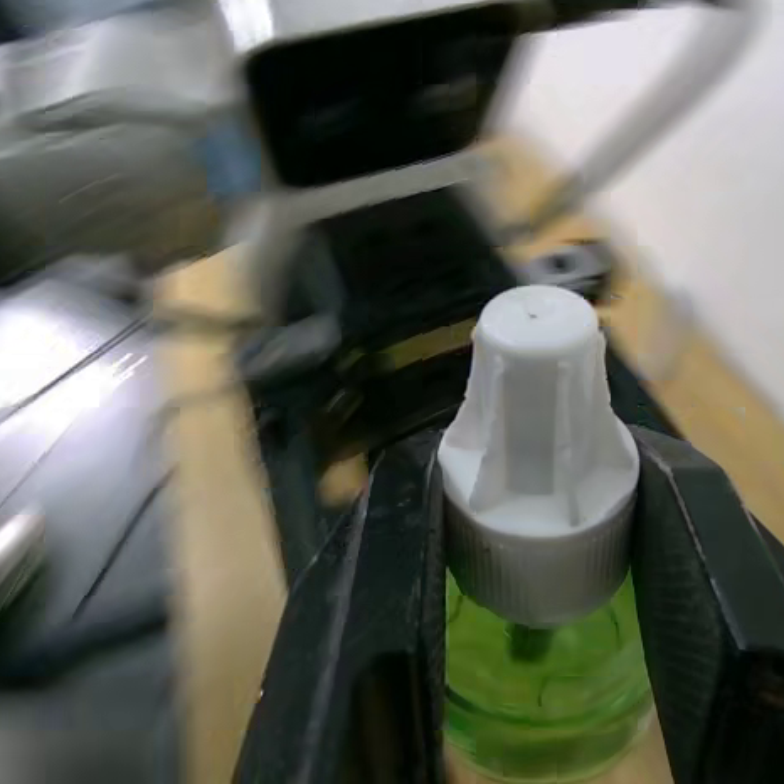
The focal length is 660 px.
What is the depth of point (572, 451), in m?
0.08
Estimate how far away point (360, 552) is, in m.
0.07
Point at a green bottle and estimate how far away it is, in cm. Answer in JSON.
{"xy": [549, 695], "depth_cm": 9.8}
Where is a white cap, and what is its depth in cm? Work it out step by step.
Position in the image: (537, 456)
Edges: (522, 286), (553, 625)
Size in the image = √((553 − 522)² + (625 − 286)²) = 340 px
Real size ≈ 4.3 cm
Depth = focal length × real size / size in the image = 660 × 4.3 / 340 = 8.3 cm
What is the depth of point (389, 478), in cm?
8.1
